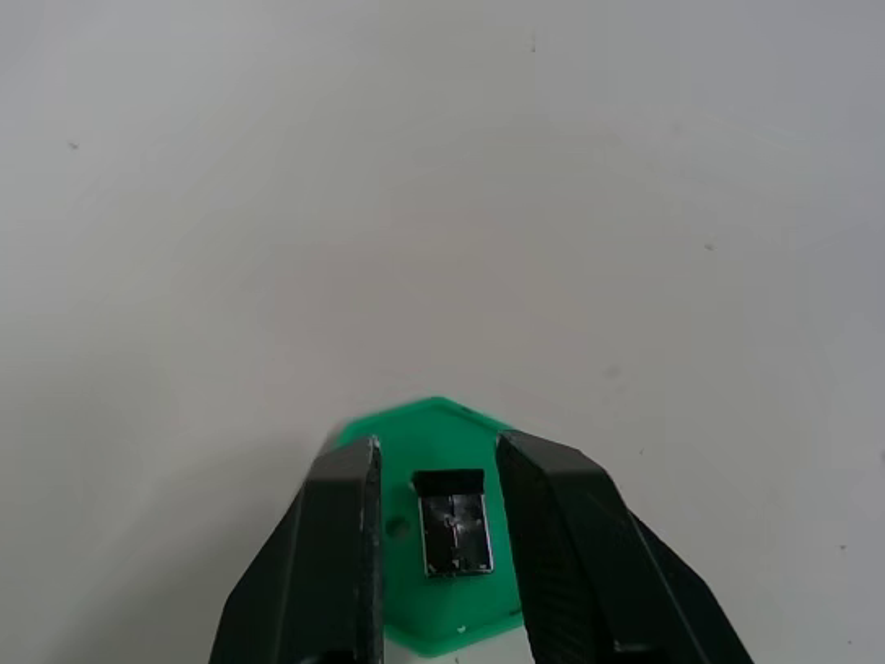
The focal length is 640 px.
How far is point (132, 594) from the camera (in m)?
0.118
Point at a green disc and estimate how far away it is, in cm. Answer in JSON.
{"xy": [431, 612], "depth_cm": 10.8}
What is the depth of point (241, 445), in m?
0.131
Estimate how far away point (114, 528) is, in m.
0.124
